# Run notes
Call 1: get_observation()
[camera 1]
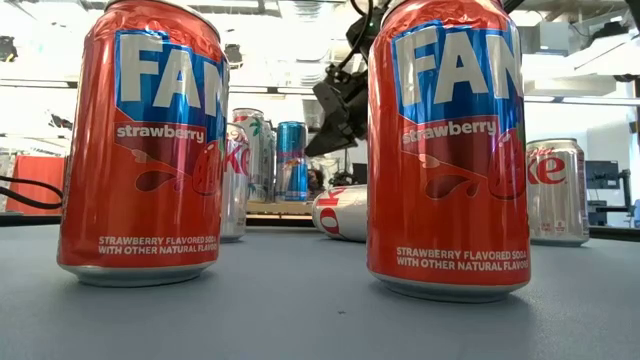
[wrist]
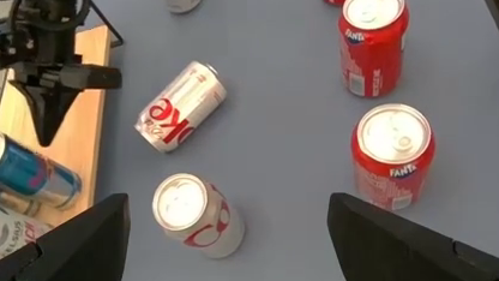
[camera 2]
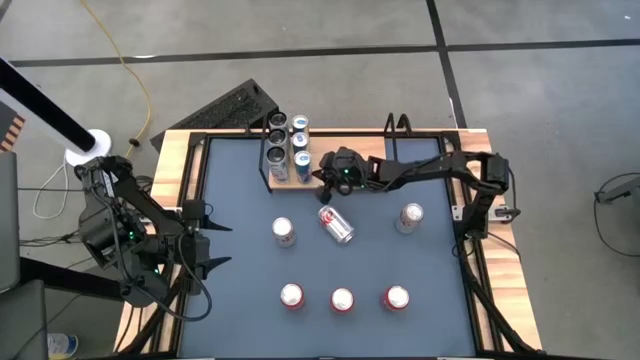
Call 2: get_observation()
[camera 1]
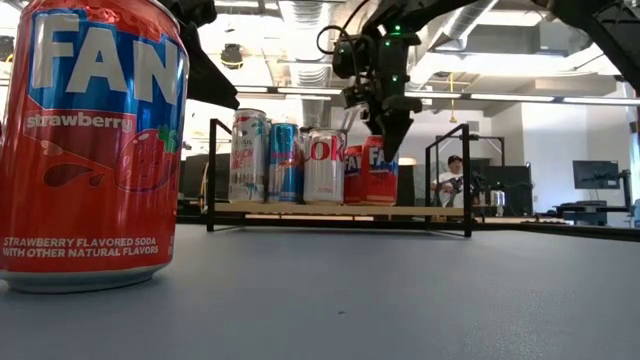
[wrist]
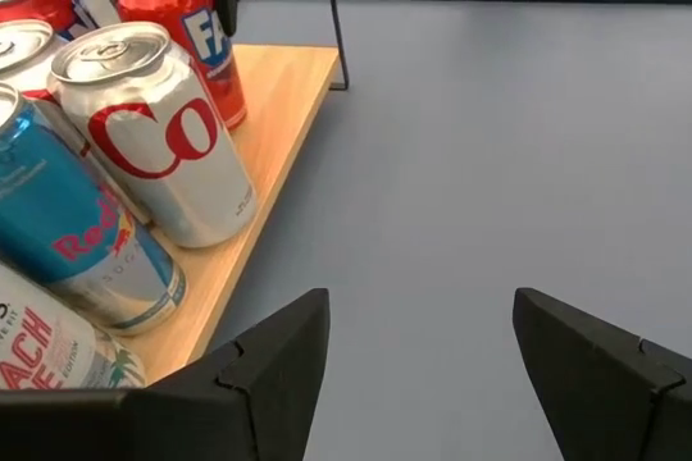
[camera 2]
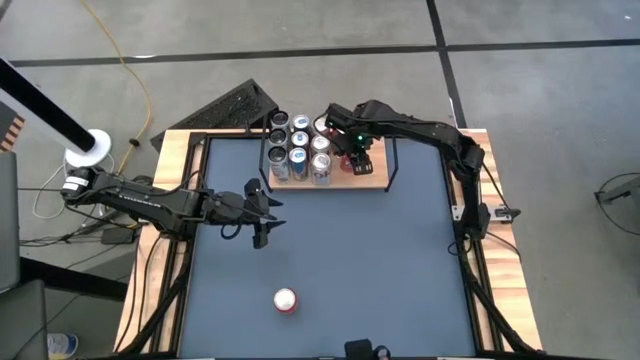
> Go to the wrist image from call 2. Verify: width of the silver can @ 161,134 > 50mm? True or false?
True.
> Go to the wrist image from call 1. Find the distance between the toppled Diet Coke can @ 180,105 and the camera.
479mm.
